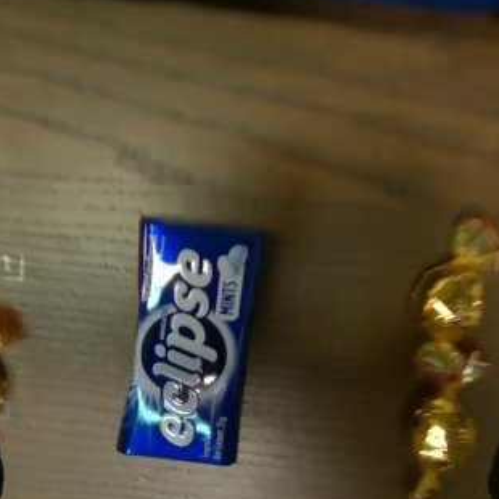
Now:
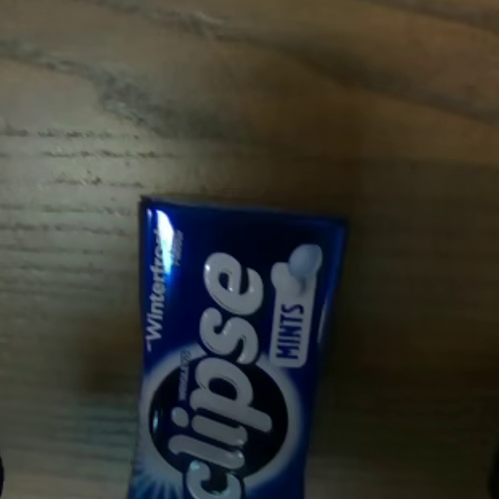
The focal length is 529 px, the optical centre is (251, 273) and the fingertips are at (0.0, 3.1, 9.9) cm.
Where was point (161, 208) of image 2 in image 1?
[153, 222]
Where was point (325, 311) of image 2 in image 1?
[252, 286]
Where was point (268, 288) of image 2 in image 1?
[215, 271]
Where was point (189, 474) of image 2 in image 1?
[164, 389]
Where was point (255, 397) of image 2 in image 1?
[206, 338]
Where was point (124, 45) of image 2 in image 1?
[134, 126]
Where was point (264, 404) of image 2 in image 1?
[212, 343]
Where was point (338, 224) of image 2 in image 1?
[259, 233]
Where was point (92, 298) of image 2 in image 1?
[106, 284]
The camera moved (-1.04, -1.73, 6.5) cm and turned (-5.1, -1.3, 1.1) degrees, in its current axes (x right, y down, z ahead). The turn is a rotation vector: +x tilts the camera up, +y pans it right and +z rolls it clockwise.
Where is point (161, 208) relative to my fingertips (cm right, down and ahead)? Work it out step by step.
Match in image 1: (153, 222)
Lens distortion: small
Without the rotation = (153, 222) rotated by (5.1, 1.3, -1.1) degrees = (163, 176)
Parallax in y = 176 - 208 = -32 px
Pixels from centre = 176 - 273 = -97 px
Depth = (focal length * move down - pixels from centre * move ahead) / parallax = (529 * (-1.73) - (-97) * 6.5) / (-32) = (-915.17 - (-630.5)) / (-32) = -284.67 / (-32) = 8.9 cm
Right of the camera = (x - centre x) * depth / focal length = (161 - 251) * 8.9 / 529 = -1.5 cm
Down from the camera = (y - centre y) * depth / focal length = (208 - 273) * 8.9 / 529 = -1.1 cm
Offset = (right, down, depth) - fingertips = (-1.5, -1.1, 8.9) - (0.0, 3.1, 9.9) = (-1.5, -4.2, -1.0) cm
Is that point where the fingertips would close? no
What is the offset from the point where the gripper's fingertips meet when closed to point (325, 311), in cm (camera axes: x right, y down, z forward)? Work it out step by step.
Match in image 1: (252, 286)
Lens distortion: small
Without the rotation = (252, 286) rotated by (5.1, 1.3, -1.1) degrees = (264, 239)
Parallax in y = 239 - 311 = -72 px
Pixels from centre = 239 - 273 = -34 px
Depth = (focal length * move down - pixels from centre * move ahead) / parallax = (529 * (-1.73) - (-34) * 6.5) / (-72) = (-915.17 - (-221)) / (-72) = -694.17 / (-72) = 9.6 cm
Right of the camera = (x - centre x) * depth / focal length = (325 - 251) * 9.6 / 529 = 1.3 cm
Down from the camera = (y - centre y) * depth / focal length = (311 - 273) * 9.6 / 529 = 0.7 cm
Offset = (right, down, depth) - fingertips = (1.3, 0.7, 9.6) - (0.0, 3.1, 9.9) = (1.3, -2.4, -0.3) cm
Is that point where the fingertips would close? no
